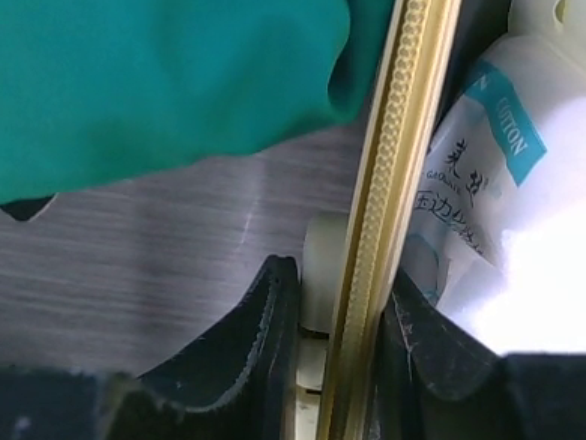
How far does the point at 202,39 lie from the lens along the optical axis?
0.299 feet

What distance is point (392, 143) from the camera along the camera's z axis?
9.3cm

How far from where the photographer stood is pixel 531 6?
5.06 inches

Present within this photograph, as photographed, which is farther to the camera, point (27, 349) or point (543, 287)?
point (27, 349)

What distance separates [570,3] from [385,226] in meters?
0.064

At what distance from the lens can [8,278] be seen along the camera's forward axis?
0.229 meters

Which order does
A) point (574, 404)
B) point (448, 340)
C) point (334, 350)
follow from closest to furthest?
1. point (574, 404)
2. point (448, 340)
3. point (334, 350)

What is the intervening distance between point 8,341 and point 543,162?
21.2 centimetres

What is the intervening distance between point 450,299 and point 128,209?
0.132 m

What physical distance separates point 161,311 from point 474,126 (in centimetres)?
15.3

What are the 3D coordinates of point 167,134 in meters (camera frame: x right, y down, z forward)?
(-0.021, -0.014, 0.101)

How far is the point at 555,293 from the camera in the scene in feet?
0.380

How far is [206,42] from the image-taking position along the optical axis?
0.091 meters

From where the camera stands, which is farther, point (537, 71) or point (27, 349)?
point (27, 349)

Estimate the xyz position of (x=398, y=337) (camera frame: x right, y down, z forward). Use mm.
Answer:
(17, 19, 94)

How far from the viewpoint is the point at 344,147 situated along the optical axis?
211 mm

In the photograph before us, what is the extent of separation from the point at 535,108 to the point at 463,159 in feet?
0.063

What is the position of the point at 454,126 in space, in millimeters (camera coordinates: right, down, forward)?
(37, -21, 132)

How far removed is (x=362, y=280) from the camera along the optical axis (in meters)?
0.103

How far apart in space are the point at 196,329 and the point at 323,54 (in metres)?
0.168

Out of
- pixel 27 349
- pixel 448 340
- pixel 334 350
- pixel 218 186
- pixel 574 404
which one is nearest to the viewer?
pixel 574 404

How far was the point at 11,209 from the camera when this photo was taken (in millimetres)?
191

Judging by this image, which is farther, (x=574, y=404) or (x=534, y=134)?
(x=534, y=134)
